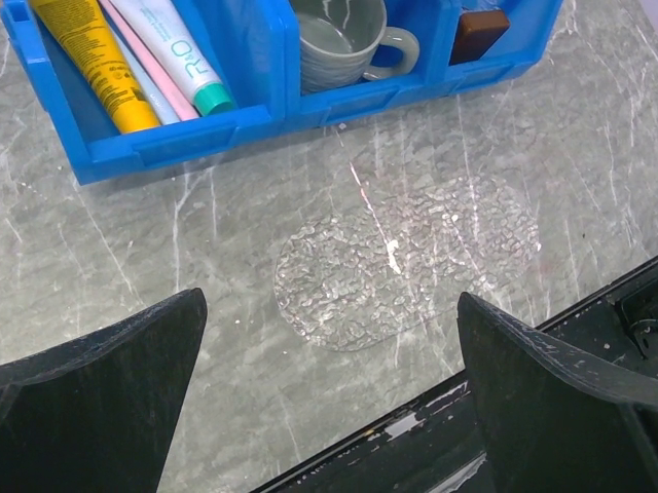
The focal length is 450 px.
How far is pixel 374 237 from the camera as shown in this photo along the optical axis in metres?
0.41

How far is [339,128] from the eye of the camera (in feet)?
1.40

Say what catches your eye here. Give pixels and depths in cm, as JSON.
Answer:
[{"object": "toothpaste", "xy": [174, 46], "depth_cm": 36.1}]

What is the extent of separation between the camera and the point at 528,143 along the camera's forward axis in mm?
505

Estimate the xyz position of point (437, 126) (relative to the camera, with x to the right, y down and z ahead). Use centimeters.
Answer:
(11.5, -12.7, 46.7)

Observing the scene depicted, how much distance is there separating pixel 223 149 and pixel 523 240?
1.043ft

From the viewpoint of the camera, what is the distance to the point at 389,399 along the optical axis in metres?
0.37

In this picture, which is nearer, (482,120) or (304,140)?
(304,140)

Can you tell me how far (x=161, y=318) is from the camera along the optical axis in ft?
0.39

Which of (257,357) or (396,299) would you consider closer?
(257,357)

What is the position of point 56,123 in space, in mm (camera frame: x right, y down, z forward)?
(-161, -73, 267)

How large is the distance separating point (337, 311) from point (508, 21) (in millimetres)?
328

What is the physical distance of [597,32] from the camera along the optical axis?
2.007 ft

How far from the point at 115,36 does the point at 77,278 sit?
0.20 m

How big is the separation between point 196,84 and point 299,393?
0.846 feet

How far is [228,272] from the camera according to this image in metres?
0.36

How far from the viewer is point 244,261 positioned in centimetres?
36.3

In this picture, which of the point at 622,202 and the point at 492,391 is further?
the point at 622,202
